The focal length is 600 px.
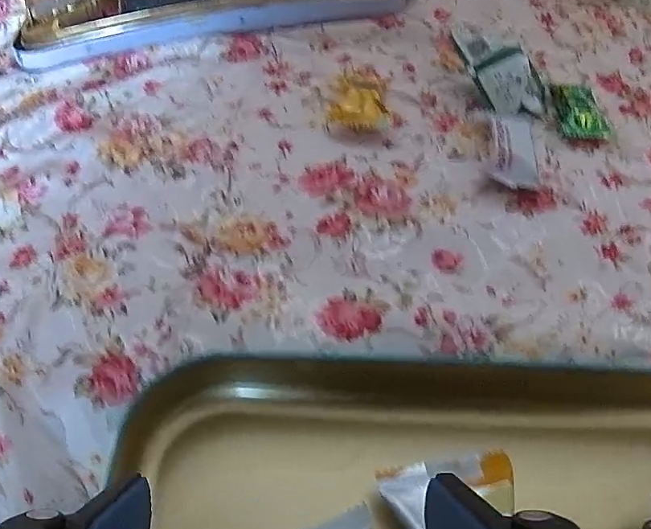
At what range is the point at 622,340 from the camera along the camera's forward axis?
0.780 ft

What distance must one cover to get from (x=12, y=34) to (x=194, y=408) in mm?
403

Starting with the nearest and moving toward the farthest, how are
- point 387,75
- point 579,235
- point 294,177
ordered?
point 579,235 < point 294,177 < point 387,75

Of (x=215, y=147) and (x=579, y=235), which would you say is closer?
(x=579, y=235)

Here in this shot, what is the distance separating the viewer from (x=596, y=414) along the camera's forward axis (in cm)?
22.9

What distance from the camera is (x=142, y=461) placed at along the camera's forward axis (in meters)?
0.212

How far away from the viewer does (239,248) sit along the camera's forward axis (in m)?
0.273

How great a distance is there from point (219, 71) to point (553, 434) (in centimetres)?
29.5

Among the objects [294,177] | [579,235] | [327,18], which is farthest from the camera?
[327,18]

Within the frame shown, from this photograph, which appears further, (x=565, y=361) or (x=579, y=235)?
(x=579, y=235)

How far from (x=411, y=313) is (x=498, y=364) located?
4.4 cm

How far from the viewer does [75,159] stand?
0.319 metres

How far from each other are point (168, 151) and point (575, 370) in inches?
9.27

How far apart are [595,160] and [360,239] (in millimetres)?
154

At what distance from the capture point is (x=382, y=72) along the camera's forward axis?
37.3cm

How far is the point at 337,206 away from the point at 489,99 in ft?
0.400

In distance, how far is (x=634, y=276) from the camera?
26.2 cm

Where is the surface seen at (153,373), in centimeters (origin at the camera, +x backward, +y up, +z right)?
(-23.3, -4.3, -6.9)

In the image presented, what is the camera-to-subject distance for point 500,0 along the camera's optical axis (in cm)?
43.5

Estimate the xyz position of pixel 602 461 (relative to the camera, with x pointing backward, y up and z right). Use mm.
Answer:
(-219, -77, 116)

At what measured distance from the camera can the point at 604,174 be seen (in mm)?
309

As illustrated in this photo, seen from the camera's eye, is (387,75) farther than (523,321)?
Yes

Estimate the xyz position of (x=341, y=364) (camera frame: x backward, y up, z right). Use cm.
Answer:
(-22.3, -3.7, 0.6)
